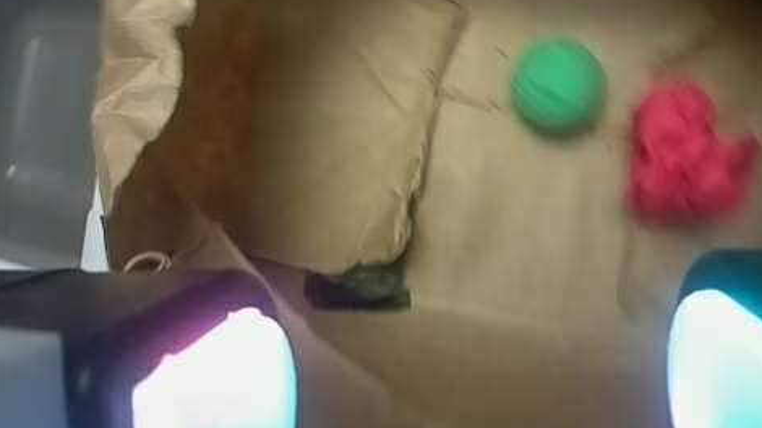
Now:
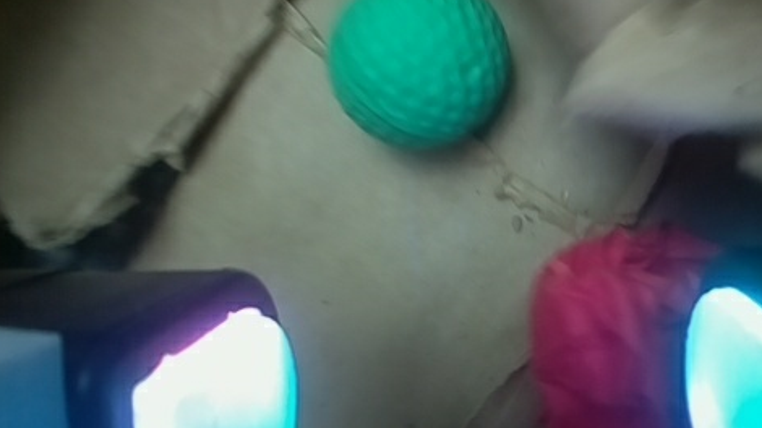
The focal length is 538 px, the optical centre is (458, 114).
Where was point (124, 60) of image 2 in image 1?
[347, 154]
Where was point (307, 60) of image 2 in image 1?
[462, 110]
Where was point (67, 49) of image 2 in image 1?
[302, 163]
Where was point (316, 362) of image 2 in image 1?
[537, 263]
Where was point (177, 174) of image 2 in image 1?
[416, 200]
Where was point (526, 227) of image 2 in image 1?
[613, 145]
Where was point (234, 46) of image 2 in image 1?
[418, 118]
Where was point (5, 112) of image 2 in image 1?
[274, 218]
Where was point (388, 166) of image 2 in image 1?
[530, 145]
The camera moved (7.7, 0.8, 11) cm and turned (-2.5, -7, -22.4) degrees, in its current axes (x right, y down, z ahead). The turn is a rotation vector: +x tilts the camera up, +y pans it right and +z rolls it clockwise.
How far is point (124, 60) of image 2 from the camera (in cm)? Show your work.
Match in image 1: (347, 154)
Lens distortion: too large to triangulate
Estimated depth ≈ 15.7 cm
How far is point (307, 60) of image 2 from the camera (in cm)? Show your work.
Match in image 1: (462, 110)
Lens distortion: small
With the camera's turn undone = (462, 110) rotated by (2.5, 7, 22.4) degrees = (532, 102)
Shift in x = 532 − 307 = 225 px
Pixels from centre = 532 − 458 = 74 px
Depth = (focal length × move right − pixels from centre × move ahead) / shift = (538 × 7.7 − 74 × 11) / 225 = (4142.6 − 814) / 225 = 3328.6 / 225 = 14.8 cm
